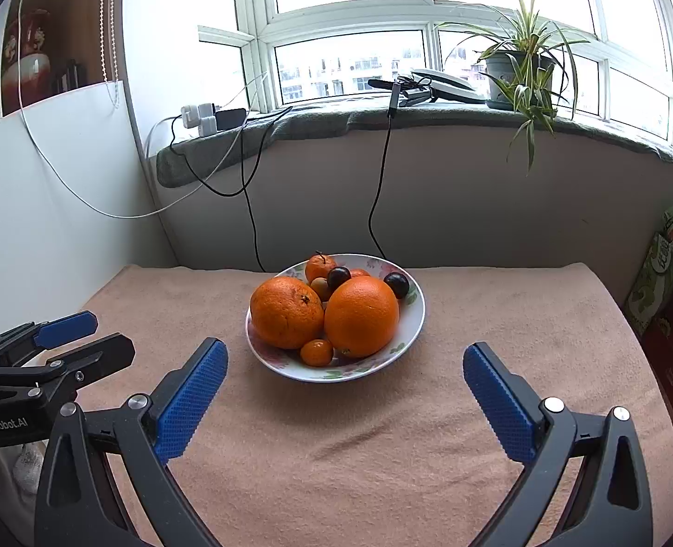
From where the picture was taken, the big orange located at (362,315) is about 22.5 centimeters away.
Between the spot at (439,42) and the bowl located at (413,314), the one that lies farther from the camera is the spot at (439,42).
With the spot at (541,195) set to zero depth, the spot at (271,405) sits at -16.4 centimeters.
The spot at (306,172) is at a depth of 45.0 centimeters.
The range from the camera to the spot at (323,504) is 15.1 centimeters.
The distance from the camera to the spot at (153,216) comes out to 55.5 centimeters.
